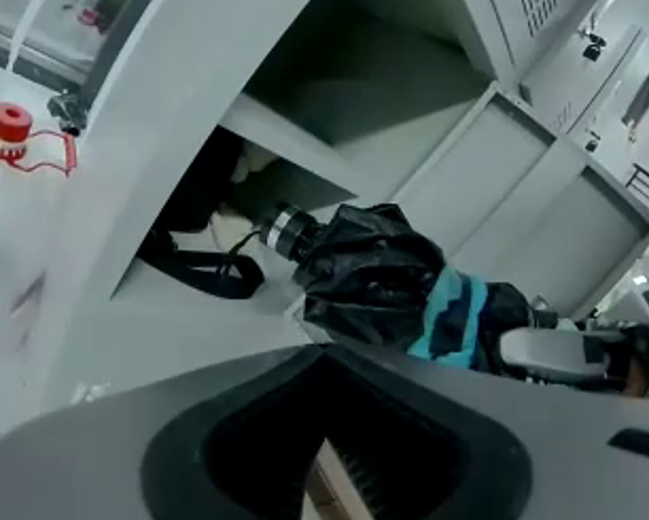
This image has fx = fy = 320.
1. Between the spot at pixel (94,43) and the spot at pixel (423,181), which is at greater depth?
A) the spot at pixel (94,43)
B) the spot at pixel (423,181)
A)
2. Need depth of the spot at pixel (535,221) from the camera.
A) 9.3 centimetres
B) 17.4 centimetres
C) 60.2 centimetres
D) 32.3 centimetres
D)
3. Can you estimate how far the spot at pixel (423,181) is from the spot at pixel (94,43)?
A) 303.3 centimetres
B) 91.7 centimetres
C) 166.8 centimetres
B)
4. the depth at the spot at pixel (238,164)?
A) 28.3 centimetres
B) 47.9 centimetres
C) 81.1 centimetres
D) 137.3 centimetres
B)
5. Looking at this photo, what's the depth of the spot at pixel (427,325)?
A) 9.5 centimetres
B) 43.8 centimetres
C) 20.4 centimetres
D) 4.4 centimetres
C)
6. Distance, the spot at pixel (427,325) to the spot at pixel (539,107)?
A) 11.5 centimetres
B) 21.7 centimetres
C) 41.0 centimetres
C)
7. What is the depth value of the spot at pixel (283,270)?
A) 23.0 centimetres
B) 109.5 centimetres
C) 50.2 centimetres
C)
